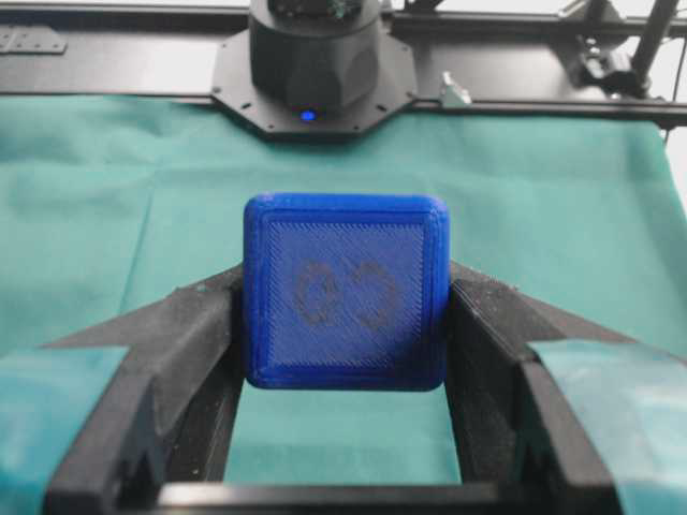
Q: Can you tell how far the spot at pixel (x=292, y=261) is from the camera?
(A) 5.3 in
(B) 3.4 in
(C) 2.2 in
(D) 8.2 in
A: (A)
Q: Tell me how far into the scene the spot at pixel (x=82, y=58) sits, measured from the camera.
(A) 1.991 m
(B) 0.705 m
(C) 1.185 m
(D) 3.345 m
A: (B)
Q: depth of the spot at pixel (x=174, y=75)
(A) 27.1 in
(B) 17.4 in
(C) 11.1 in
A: (A)
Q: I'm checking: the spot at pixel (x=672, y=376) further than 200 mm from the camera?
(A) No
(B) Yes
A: (A)
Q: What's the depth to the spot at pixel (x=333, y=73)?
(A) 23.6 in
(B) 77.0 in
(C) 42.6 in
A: (A)
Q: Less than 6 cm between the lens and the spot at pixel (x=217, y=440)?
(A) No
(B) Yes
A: (A)
